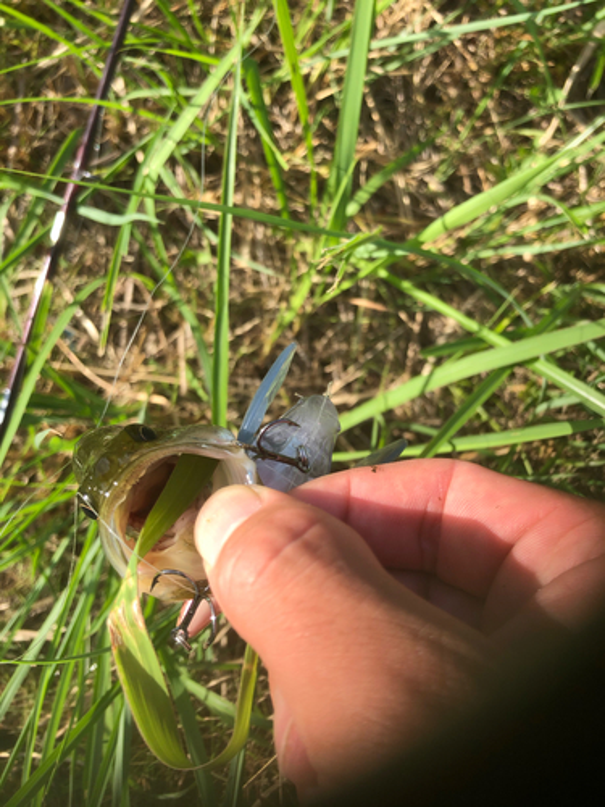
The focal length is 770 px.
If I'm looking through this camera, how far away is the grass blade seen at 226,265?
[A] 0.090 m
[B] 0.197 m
B
